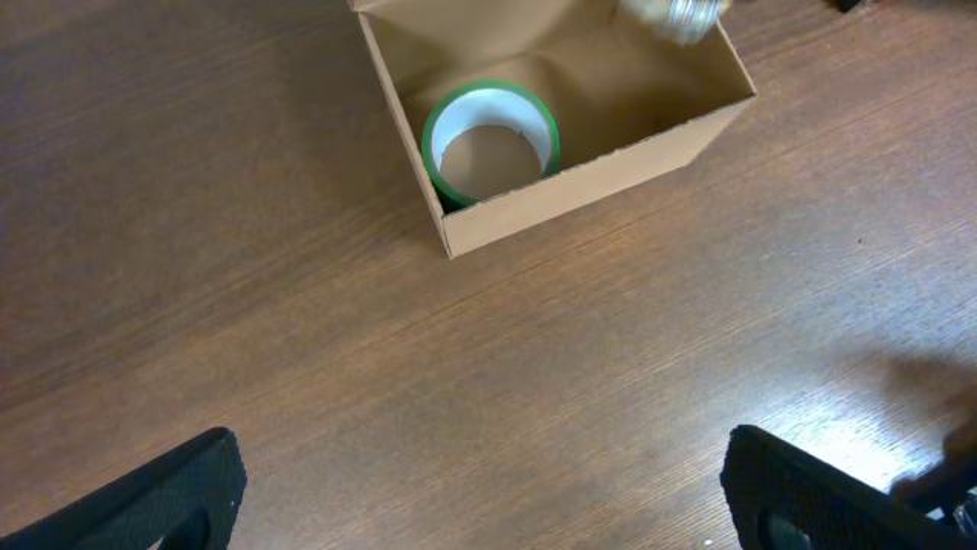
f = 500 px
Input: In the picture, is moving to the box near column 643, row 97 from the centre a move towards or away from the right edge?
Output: Towards
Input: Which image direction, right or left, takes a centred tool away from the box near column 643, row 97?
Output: Left
